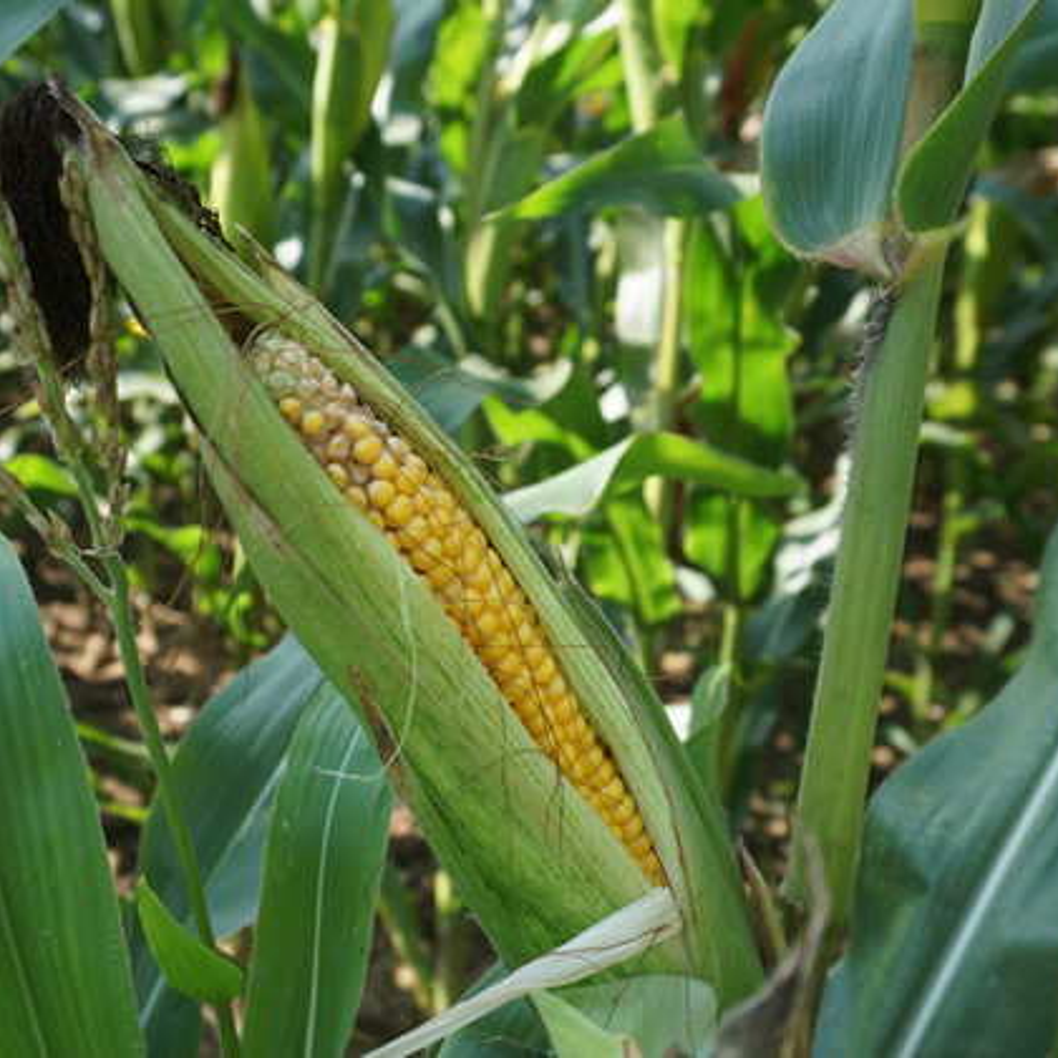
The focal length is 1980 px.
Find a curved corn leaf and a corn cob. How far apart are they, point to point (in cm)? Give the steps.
Curved corn leaf: at (187, 955), depth ~ 47.6 cm
Corn cob: at (449, 570), depth ~ 46.9 cm
Gap across the image ~ 11.2 cm
Depth gap = 47.6 - 46.9 = 0.7 cm
Straight-line distance = sqrt(gap across the image**2 + depth gap**2) = sqrt(11.2**2 + 0.7**2) = 11.2 cm
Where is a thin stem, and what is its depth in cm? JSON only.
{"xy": [64, 439], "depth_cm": 43.8}
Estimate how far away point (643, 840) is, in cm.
48.7
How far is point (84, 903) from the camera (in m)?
0.501
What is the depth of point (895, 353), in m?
0.472
